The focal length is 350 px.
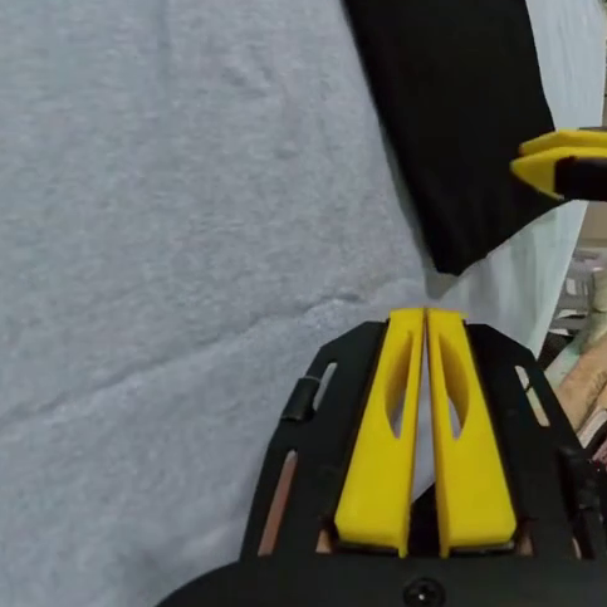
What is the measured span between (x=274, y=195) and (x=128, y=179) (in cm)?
5.8

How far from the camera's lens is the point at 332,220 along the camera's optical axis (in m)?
0.161

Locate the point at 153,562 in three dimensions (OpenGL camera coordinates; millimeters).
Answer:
(-76, -110, -132)

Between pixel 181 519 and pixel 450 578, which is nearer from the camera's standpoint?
pixel 450 578

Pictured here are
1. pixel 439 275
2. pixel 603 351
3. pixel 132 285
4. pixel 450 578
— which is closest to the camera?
pixel 450 578

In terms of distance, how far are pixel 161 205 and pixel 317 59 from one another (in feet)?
0.311

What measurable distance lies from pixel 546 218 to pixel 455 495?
0.285 m

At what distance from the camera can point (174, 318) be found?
0.136 metres

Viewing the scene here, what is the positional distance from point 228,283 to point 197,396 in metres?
0.046

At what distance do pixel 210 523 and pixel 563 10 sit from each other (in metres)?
0.506

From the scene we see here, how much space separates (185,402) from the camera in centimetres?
14.0

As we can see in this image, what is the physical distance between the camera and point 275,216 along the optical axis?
149 millimetres

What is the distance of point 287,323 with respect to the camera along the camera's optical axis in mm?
157

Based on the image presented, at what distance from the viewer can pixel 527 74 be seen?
206mm

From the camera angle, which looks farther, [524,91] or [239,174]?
[524,91]

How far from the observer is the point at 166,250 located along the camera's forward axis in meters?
0.132

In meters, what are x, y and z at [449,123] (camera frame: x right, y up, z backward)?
(0.076, 0.104, -0.175)

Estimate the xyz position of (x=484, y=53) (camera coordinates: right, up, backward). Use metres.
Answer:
(0.106, 0.172, -0.182)

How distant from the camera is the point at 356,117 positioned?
0.160m

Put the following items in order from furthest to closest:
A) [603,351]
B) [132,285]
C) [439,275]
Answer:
[603,351]
[439,275]
[132,285]

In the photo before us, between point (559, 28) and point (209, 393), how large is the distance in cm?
41.8

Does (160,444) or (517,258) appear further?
(517,258)

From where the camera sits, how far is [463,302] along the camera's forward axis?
0.688ft
